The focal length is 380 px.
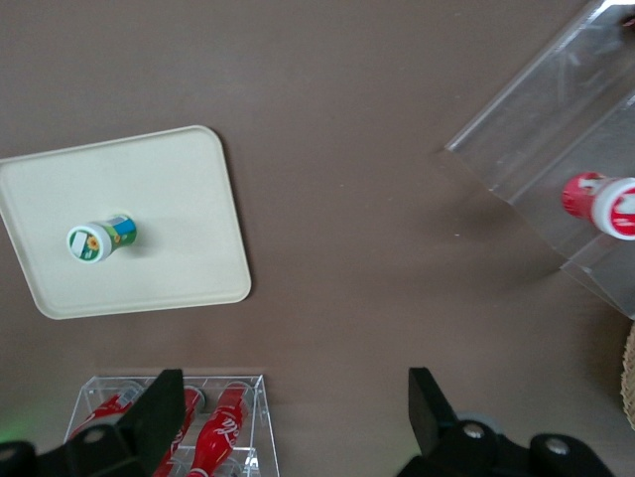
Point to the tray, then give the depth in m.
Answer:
(189, 248), 0.584 m

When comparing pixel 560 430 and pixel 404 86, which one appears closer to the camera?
pixel 404 86

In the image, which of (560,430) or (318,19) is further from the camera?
(560,430)

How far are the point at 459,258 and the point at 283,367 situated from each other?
0.327 meters

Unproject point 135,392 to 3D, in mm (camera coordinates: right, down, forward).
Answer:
(-320, 262, 649)

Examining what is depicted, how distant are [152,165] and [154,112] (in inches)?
2.91

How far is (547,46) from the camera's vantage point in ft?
1.494

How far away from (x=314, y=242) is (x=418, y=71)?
26.8 centimetres

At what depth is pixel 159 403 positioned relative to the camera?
117mm

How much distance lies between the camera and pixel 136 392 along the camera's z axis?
25.62 inches

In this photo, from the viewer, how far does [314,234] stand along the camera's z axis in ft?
1.827

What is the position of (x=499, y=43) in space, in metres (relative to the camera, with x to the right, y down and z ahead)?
(0.216, -0.238, 0.461)

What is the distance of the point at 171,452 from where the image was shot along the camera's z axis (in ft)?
1.784

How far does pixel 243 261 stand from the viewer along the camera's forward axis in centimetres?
57.9

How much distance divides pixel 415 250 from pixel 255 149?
10.50 inches

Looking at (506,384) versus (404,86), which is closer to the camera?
(404,86)

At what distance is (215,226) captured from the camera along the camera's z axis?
0.568m

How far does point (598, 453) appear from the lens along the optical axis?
60.1cm
